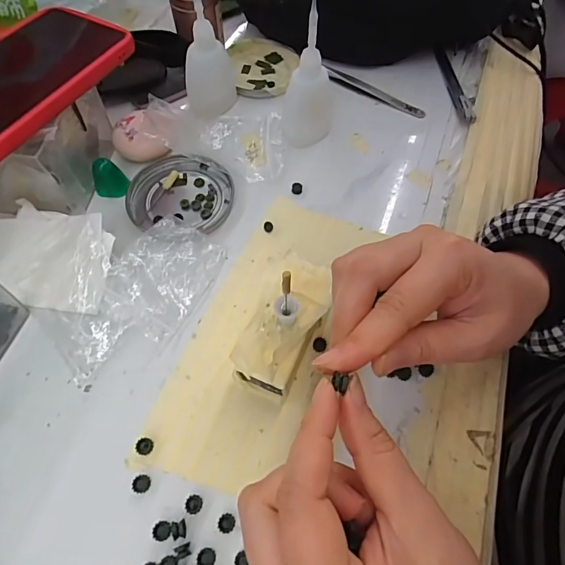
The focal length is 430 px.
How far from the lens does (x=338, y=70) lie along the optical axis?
39.4 cm

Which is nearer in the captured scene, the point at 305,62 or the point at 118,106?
the point at 305,62

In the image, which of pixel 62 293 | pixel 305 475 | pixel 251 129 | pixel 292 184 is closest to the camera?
pixel 305 475

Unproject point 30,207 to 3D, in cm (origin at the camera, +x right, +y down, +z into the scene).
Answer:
(-17.8, -5.5, 31.0)

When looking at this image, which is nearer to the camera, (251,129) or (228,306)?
(228,306)

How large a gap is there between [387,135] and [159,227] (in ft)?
0.70

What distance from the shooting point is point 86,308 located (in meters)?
0.28

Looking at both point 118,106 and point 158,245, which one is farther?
point 118,106

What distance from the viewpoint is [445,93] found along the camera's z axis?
15.32 inches

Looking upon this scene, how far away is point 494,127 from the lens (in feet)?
1.19

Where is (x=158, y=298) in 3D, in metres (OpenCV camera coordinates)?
(-0.080, 0.009, 0.289)

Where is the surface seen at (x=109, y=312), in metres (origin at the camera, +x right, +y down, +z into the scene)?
(-0.108, 0.017, 0.281)

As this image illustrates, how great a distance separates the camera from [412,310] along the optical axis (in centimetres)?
18.7

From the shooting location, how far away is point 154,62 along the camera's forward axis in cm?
38.6

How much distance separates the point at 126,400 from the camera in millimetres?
272

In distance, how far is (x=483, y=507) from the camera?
0.800 ft

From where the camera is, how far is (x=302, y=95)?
0.32 m

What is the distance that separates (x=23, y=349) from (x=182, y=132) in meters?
0.20

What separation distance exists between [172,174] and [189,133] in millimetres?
43

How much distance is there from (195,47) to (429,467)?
1.107 ft

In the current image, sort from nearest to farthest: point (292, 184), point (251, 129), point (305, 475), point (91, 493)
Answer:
point (305, 475) → point (91, 493) → point (292, 184) → point (251, 129)

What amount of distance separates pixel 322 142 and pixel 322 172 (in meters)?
0.03

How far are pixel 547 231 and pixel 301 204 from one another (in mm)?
172
